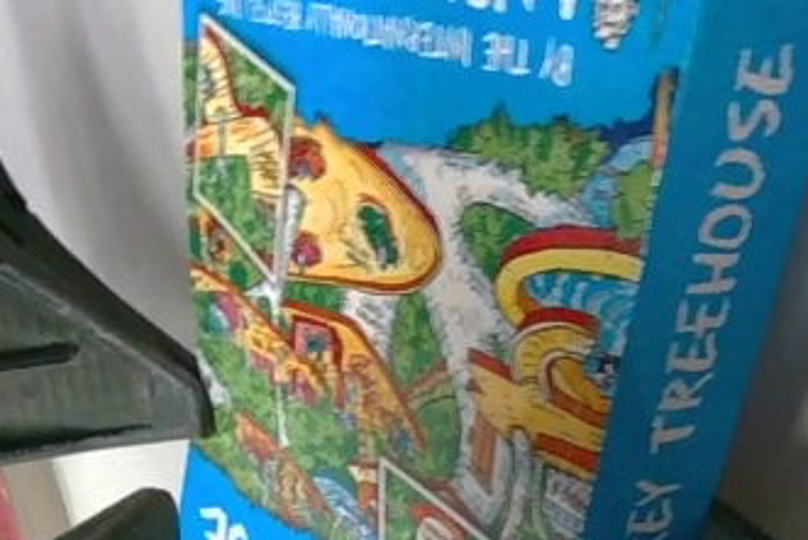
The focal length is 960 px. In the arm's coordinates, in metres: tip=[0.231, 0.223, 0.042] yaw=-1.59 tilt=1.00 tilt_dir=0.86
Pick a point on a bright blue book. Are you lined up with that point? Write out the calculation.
Bright blue book: at (396, 274)
Going straight down, the gripper lands at: (428, 506)
Offset right in the image ≈ -0.007 m
Offset up in the image ≈ 0.036 m
Image right, in the arm's axes = (cos(yaw), sin(yaw)) = (cos(-1.59), sin(-1.59)) = (-0.019, -1.000)
Image up, in the arm's axes = (-sin(yaw), cos(yaw)) = (1.000, -0.019)
Move = offset right × image right + offset up × image up = -0.007 × (-0.019, -1.000) + 0.036 × (1.000, -0.019) = (0.036, 0.006) m
Target = tip + move = (0.231, 0.223) + (0.036, 0.006) = (0.267, 0.229) m
Distance to move = √(0.036² + 0.006²) = 0.036 m
Lined up (within 0.02 m)? 0.036 ≥ 0.02, so no
